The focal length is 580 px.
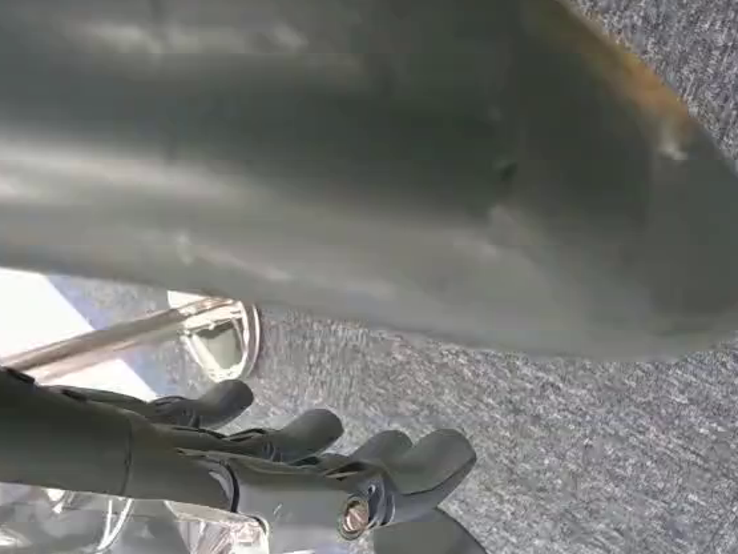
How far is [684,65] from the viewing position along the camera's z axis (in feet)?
1.870

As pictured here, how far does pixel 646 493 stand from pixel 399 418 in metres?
0.386

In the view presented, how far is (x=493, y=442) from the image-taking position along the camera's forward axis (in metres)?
0.850

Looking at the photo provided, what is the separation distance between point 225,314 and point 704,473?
0.914m

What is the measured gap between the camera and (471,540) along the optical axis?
93.1 cm

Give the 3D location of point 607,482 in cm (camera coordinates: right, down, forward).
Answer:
(29.6, 25.9, 74.2)

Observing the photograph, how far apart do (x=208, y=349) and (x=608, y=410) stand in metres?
0.908

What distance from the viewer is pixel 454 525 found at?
947 millimetres

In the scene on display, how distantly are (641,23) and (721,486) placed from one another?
0.491 meters

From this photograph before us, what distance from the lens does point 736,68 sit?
0.545 metres

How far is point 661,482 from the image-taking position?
0.695m

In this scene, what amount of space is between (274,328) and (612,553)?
0.692 m

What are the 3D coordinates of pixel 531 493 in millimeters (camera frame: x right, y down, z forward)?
(227, 307, 828)

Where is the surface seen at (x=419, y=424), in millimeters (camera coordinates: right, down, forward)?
(80, 241, 948)

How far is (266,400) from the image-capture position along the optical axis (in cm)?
125.9

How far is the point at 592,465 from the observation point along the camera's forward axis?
750 millimetres

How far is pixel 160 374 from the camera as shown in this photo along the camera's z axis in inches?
64.16
